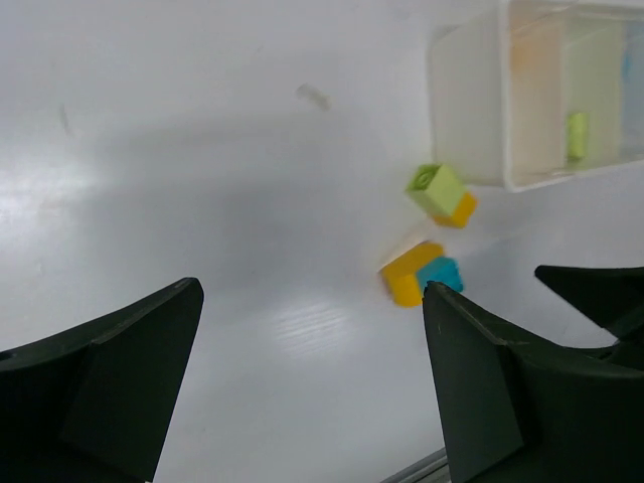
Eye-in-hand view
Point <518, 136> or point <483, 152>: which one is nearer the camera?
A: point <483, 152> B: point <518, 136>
A
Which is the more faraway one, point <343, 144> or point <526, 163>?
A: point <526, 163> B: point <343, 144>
A
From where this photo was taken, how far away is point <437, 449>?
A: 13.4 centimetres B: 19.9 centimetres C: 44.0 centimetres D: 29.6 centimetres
C
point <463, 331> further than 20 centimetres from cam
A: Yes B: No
B
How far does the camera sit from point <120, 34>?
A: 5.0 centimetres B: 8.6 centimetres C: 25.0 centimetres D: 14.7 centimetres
C
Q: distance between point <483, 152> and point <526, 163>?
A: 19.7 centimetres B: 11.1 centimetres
B
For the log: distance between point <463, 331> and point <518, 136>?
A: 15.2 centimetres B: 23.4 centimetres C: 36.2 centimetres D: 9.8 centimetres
C
